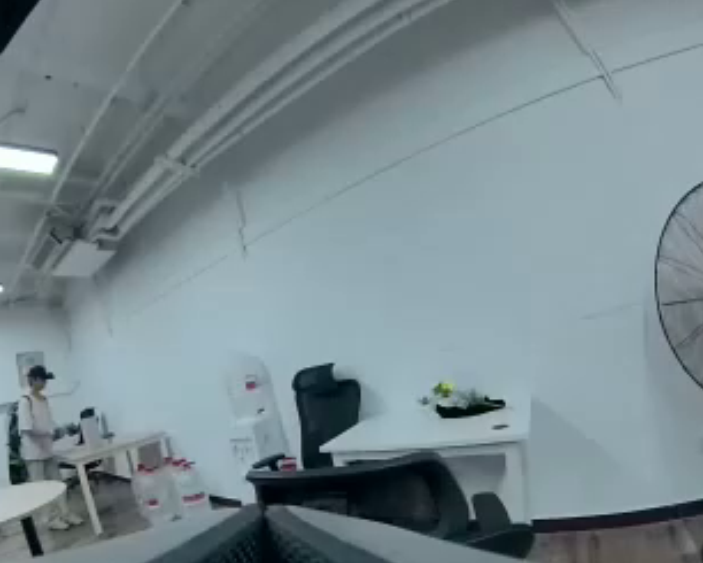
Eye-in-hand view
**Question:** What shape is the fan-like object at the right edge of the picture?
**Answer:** Round

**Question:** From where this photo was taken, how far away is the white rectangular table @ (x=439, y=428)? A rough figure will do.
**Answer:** 5 ft

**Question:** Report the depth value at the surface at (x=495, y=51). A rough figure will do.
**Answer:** 7 ft

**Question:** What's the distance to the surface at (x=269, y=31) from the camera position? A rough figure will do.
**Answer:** 8 ft

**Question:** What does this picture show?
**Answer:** A tilted view of an office with white walls, black office chairs, white tables, a water dispenser with large bottles nearby, and a person in a dark cap standing in the background.

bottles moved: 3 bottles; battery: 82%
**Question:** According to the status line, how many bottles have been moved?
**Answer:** 3 bottles

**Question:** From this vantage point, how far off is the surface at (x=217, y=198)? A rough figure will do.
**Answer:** 10 ft

